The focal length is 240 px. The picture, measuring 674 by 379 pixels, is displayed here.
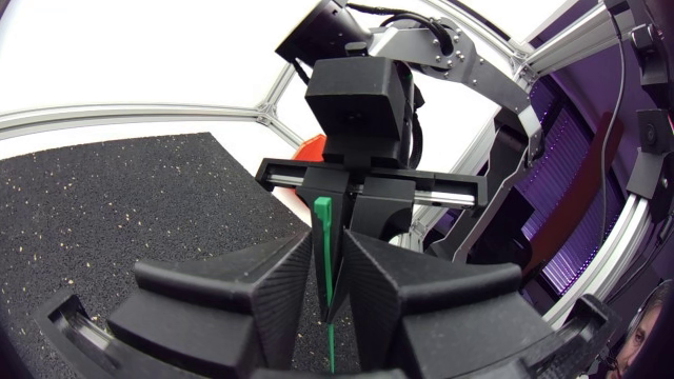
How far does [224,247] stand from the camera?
1.071ft

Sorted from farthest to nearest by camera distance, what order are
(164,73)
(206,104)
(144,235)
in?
(206,104) > (164,73) > (144,235)

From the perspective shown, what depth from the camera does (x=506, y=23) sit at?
48.6cm

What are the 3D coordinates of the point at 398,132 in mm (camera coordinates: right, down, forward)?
(40, -22, 127)

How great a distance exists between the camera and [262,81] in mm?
825

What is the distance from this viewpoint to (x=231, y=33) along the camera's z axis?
1.806 feet

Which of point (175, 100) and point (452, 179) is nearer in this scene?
point (452, 179)

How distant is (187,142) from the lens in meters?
0.481

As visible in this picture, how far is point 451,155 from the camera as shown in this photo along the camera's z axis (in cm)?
74.2

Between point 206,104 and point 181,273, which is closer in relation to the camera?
point 181,273

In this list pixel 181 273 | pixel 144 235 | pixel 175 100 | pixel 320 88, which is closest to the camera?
pixel 181 273

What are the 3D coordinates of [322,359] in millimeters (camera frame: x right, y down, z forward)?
(-6, 254, 250)

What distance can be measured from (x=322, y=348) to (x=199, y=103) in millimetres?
695

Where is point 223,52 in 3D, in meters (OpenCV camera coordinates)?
(-0.296, -0.343, 0.578)

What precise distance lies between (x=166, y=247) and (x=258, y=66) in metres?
0.677

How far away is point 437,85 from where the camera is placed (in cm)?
71.8

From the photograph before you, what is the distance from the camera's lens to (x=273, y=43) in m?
0.722

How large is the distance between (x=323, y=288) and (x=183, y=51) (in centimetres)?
61.6

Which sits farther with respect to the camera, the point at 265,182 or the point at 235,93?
the point at 235,93

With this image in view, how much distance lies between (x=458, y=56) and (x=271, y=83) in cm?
81.1

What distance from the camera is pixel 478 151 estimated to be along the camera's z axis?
66.7 centimetres

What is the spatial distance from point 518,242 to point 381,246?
5.561ft

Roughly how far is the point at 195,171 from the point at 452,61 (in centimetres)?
46.1
